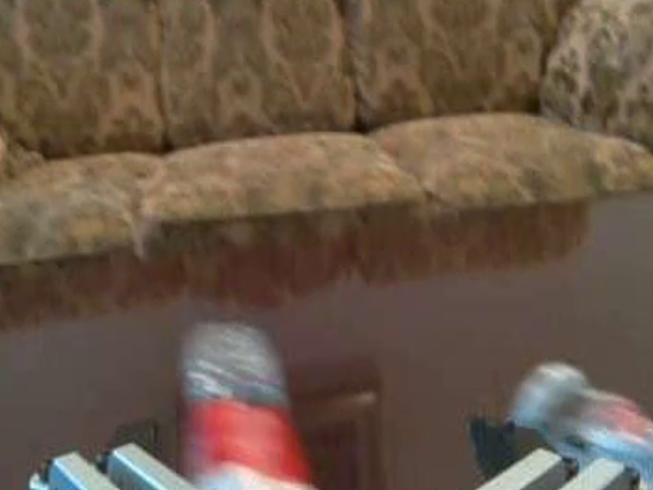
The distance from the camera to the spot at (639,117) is 131 centimetres.
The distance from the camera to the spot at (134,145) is 154 centimetres.
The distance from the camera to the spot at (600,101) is 145 centimetres.
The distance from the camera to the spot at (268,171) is 118 centimetres.
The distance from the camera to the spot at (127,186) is 125 centimetres.
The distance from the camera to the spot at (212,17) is 158 centimetres.
